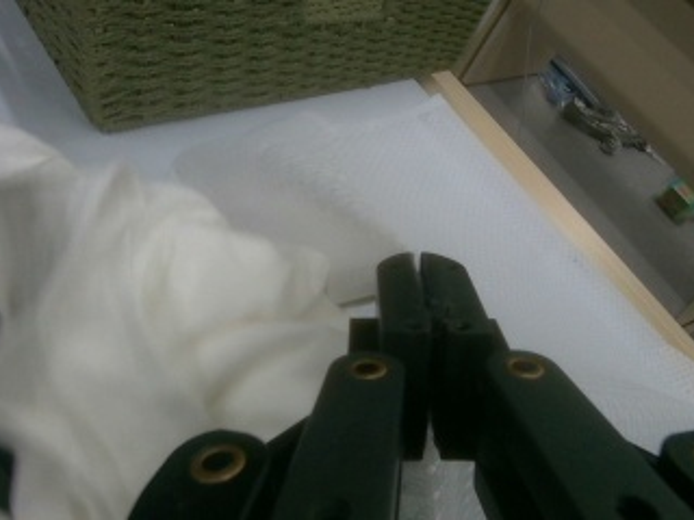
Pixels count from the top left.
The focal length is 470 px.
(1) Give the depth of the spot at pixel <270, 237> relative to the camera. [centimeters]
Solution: 31.8
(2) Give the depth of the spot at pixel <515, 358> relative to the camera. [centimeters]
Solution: 7.0
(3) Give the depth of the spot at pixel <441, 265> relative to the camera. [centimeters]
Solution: 10.8
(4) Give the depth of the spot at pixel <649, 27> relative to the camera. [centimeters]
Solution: 129.3
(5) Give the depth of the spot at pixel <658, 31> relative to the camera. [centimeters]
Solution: 128.5
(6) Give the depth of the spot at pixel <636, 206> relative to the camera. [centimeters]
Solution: 185.2
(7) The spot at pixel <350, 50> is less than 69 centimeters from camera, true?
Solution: Yep
